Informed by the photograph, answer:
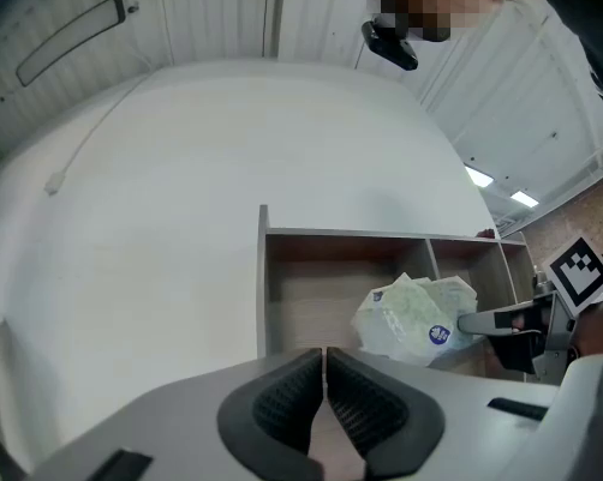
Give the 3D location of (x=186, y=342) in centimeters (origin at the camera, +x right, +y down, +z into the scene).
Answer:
(-23.9, 19.8, 30.7)

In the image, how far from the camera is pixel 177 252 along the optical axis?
15.30 inches

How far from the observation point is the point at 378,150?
635mm

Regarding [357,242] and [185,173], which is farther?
[185,173]

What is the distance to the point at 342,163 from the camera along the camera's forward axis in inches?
22.30

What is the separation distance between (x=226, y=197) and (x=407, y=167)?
0.65 m

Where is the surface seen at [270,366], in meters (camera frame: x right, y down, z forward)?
(-0.016, 0.059, 0.074)

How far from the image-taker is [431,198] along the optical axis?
0.56 m

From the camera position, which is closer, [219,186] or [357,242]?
[357,242]

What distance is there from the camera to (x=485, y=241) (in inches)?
13.26

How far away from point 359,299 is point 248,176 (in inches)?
17.15

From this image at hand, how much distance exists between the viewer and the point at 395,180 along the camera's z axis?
571 millimetres

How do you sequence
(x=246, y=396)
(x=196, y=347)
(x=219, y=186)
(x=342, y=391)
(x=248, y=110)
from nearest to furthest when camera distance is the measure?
(x=246, y=396) < (x=342, y=391) < (x=196, y=347) < (x=219, y=186) < (x=248, y=110)

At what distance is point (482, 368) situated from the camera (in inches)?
11.90

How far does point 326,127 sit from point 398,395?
2.580 feet

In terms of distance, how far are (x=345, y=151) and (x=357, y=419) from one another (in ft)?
2.23

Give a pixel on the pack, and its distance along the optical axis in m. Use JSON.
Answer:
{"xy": [415, 319], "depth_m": 0.159}

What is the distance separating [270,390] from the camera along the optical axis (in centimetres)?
5.8
